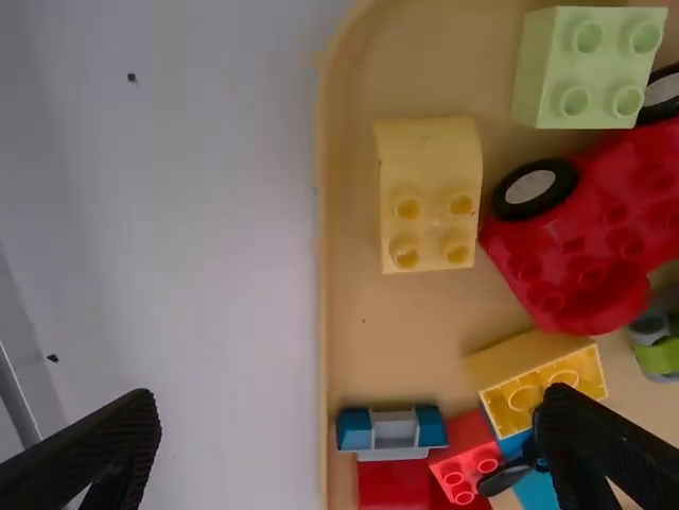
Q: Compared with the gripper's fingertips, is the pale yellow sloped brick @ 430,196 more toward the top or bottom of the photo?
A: Top
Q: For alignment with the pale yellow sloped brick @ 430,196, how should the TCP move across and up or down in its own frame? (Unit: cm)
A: 2.5 cm right, 3.4 cm up
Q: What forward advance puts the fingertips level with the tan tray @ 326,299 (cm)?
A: 6.7 cm
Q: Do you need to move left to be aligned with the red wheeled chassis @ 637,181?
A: No
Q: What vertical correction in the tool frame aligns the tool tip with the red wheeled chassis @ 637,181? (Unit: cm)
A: 3.8 cm up
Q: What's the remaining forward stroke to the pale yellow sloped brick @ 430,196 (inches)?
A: 2.1 in
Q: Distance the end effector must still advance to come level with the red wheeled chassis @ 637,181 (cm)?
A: 5.8 cm
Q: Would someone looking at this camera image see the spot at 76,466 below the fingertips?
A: Yes
